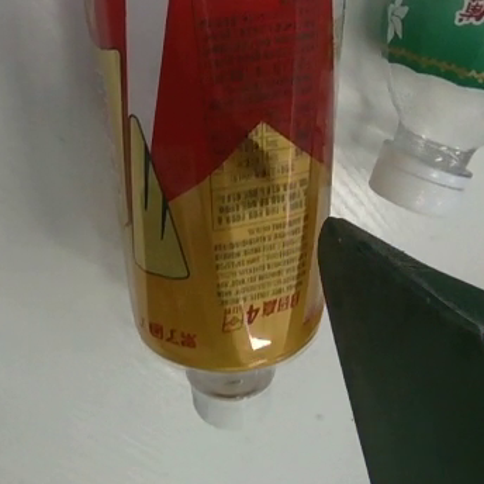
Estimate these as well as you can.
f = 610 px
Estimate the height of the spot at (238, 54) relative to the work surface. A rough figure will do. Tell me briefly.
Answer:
Its height is 3 inches.
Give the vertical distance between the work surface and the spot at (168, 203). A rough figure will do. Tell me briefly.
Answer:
Its height is 2 inches.
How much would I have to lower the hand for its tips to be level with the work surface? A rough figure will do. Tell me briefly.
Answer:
The drop is 3 inches.
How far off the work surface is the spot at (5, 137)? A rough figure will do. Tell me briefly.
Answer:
It's 0 inches up.
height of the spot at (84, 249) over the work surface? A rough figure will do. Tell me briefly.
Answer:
Its height is 0 inches.
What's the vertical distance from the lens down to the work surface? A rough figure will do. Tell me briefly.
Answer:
It's 8 inches up.
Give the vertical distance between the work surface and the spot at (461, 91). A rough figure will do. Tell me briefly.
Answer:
Its height is 2 inches.
